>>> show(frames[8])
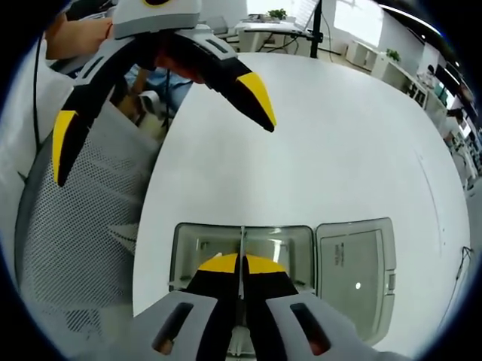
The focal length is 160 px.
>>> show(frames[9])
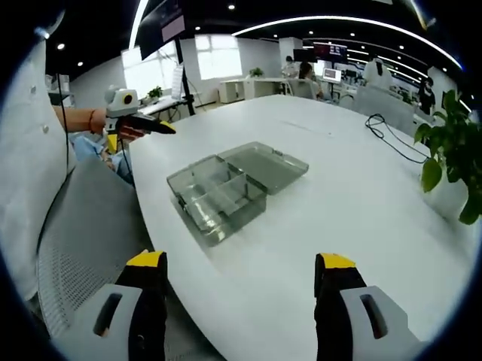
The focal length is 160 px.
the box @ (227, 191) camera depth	10.1 in
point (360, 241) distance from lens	7.3 in
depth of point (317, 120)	23.6 in
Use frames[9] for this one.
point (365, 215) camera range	8.6 in
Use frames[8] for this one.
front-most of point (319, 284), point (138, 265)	point (319, 284)
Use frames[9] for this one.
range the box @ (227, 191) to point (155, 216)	6.1 in
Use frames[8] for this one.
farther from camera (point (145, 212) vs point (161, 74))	point (161, 74)
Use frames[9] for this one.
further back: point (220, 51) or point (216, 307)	point (220, 51)
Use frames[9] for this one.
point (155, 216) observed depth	10.8 in
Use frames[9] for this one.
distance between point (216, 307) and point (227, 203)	6.6 in
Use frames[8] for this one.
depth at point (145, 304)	4.9 in
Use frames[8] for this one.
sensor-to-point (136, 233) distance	7.6 in
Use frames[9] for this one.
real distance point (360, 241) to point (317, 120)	22.5 in
